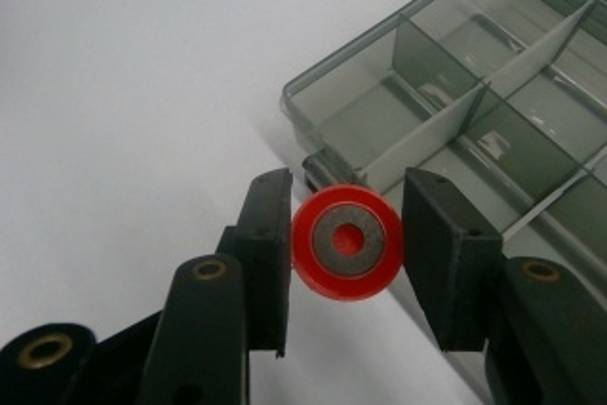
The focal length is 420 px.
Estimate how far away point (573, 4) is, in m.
0.181
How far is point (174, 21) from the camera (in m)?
0.239
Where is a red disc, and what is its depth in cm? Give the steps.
Pixel: (347, 229)
Edge pixels: (346, 187), (346, 299)
Size in the image = 299 - 187 = 112 px
Real size: about 2.4 cm
Distance from the camera = focal length * real size / size in the image = 420 * 2.4 / 112 = 9.0 cm
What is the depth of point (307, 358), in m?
0.166
